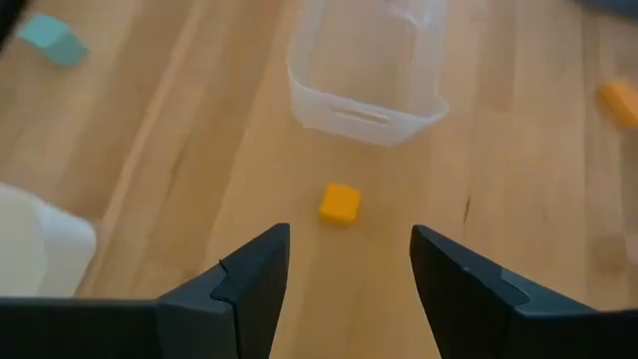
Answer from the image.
From the teal block at (x=45, y=33), the jaws are off to the right as seen in the photo.
To place the orange block at (x=342, y=195) at the teal block at (x=45, y=33), the robot would have to move it horizontally to the left in the image.
In image terms, the vertical direction the teal block at (x=45, y=33) must move to reach the orange block at (x=342, y=195) is down.
